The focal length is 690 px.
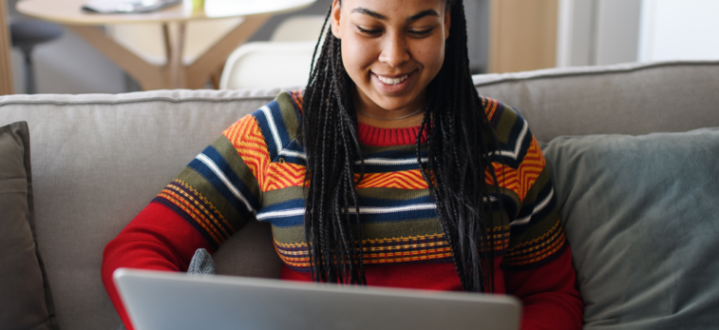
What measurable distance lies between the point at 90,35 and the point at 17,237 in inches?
79.2

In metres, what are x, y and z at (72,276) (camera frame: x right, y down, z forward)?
(-0.45, 0.18, 1.06)

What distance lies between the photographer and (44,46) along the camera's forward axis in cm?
400

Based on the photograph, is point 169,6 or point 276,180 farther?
point 169,6

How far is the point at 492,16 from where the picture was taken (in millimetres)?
3833

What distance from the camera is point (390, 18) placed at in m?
0.89

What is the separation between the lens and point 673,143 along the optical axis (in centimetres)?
113

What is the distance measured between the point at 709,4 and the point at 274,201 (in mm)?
2143

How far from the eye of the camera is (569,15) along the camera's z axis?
3.53 metres

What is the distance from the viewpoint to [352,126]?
100 centimetres

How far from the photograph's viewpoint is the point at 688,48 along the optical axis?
2712 millimetres

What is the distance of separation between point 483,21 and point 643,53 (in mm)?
1119

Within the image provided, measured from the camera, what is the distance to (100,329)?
1.07m

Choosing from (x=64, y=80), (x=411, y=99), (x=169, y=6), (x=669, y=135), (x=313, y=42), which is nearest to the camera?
(x=411, y=99)

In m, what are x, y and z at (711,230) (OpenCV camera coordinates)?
(0.51, 0.10, 1.05)

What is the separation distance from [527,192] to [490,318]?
52 cm

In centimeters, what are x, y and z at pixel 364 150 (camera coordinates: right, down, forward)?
(1, -2, 102)

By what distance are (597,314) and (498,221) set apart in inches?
9.1

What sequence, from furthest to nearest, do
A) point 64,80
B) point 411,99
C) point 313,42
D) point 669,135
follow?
point 64,80 → point 313,42 → point 669,135 → point 411,99

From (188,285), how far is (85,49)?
3.91 m

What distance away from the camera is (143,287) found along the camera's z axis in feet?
1.85

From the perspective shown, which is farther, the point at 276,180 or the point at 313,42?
the point at 313,42

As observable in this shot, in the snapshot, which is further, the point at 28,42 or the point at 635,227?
the point at 28,42
